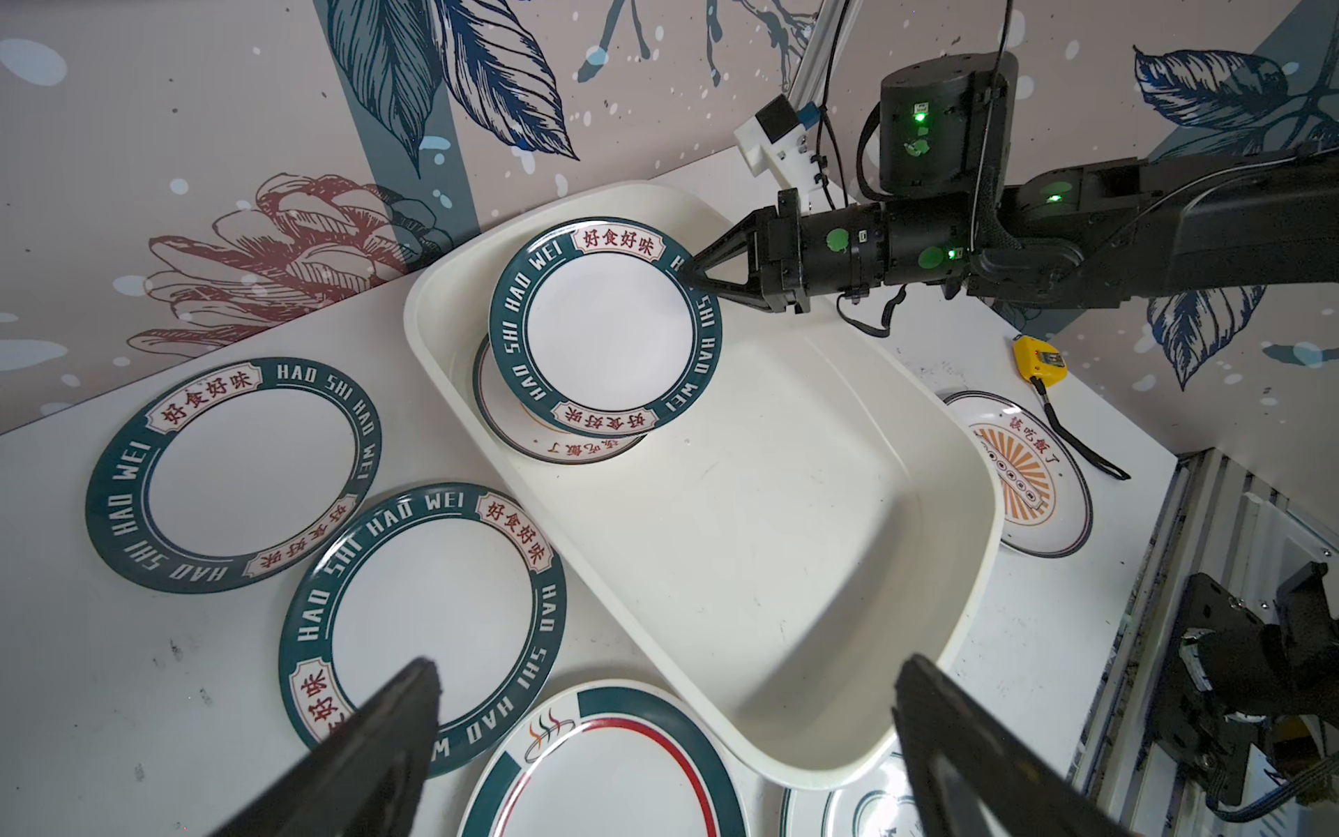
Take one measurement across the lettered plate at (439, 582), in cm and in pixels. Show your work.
Actual span ≈ 18.0 cm
Edge pixels: (296, 592), (556, 655)
Span in the image = √((556 - 296)² + (655 - 592)²) = 268 px
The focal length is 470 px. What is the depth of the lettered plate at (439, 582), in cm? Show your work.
Depth = focal length × actual span / span in the image = 470 × 18.0 / 268 = 31.6 cm
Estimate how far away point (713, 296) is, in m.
0.407
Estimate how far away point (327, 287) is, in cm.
45.9
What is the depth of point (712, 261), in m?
0.381
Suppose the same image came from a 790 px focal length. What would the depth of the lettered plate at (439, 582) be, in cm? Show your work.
Depth = focal length × actual span / span in the image = 790 × 18.0 / 268 = 53.1 cm
